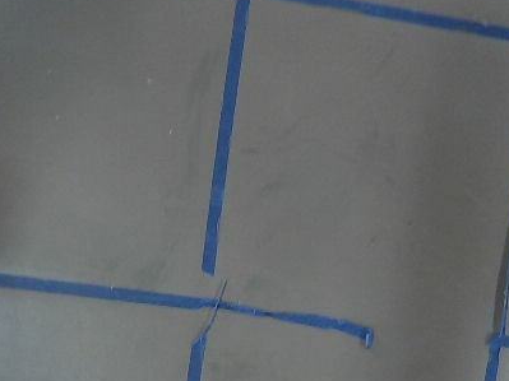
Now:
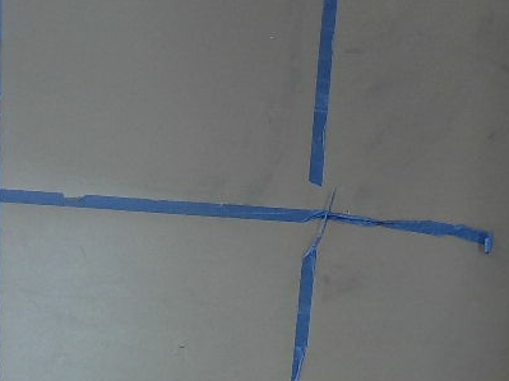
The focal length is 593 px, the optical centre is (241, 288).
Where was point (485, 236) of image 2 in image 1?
[366, 331]
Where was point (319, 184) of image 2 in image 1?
[211, 273]
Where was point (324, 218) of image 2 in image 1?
[215, 306]
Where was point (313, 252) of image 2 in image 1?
[202, 339]
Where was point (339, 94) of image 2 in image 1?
[234, 189]
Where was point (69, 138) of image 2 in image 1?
out of view
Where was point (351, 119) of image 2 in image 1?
[244, 213]
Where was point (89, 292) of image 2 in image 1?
out of view
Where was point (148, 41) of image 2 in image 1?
[46, 121]
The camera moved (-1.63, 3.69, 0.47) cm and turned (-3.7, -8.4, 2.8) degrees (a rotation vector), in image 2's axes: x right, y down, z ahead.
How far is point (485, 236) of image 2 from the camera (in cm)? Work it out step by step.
In image 1: (366, 331)
Lens distortion: small
Without the rotation = (366, 331) rotated by (3.7, 8.4, -2.8) degrees = (461, 285)
Disparity in y = 285 − 236 = 49 px
Pixels from centre = 285 − 288 = -3 px
Depth = (focal length × move down − pixels from centre × move ahead) ÷ disparity = (593 × 3.69 − (-3) × 0.47) ÷ 49 = (2188.17 − (-1.41)) ÷ 49 = 2189.58 ÷ 49 = 44.7 cm
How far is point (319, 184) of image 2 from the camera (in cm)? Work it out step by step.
In image 1: (211, 273)
Lens distortion: small
Without the rotation = (211, 273) rotated by (3.7, 8.4, -2.8) degrees = (297, 234)
Disparity in y = 234 − 184 = 50 px
Pixels from centre = 234 − 288 = -54 px
Depth = (focal length × move down − pixels from centre × move ahead) ÷ disparity = (593 × 3.69 − (-54) × 0.47) ÷ 50 = (2188.17 − (-25.38)) ÷ 50 = 2213.55 ÷ 50 = 44.3 cm
